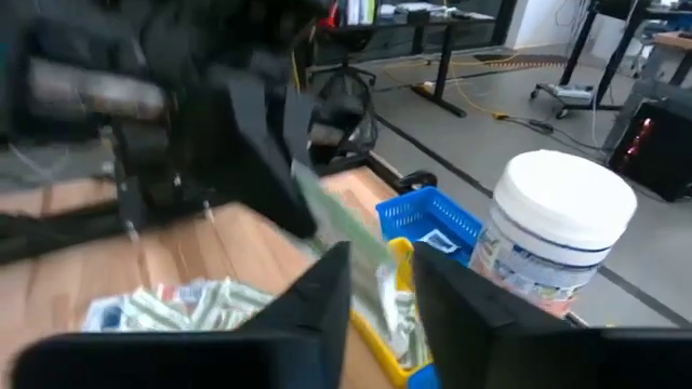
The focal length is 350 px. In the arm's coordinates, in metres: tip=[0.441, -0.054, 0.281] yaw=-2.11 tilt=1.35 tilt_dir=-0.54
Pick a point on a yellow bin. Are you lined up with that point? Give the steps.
Yellow bin: pixel (400, 372)
Spot straight below the gripper: below the picture
Offset right in the picture ≈ 0.033 m
Offset up in the picture ≈ 0.094 m
Picture right, in the arm's axes = (cos(yaw), sin(yaw)) = (cos(-2.11), sin(-2.11)) = (-0.513, -0.858)
Picture up, in the arm's axes = (-sin(yaw), cos(yaw)) = (0.858, -0.513)
Move = offset right * picture right + offset up * picture up = 0.033 * (-0.513, -0.858) + 0.094 * (0.858, -0.513) = (0.064, -0.077) m
New position = tip + move = (0.441, -0.054) + (0.064, -0.077) = (0.505, -0.131) m
Length of the move = sqrt(0.064^2 + (-0.077)^2) = 0.100 m
Lined up (within 0.02 m)? 0.100 >= 0.02, so no
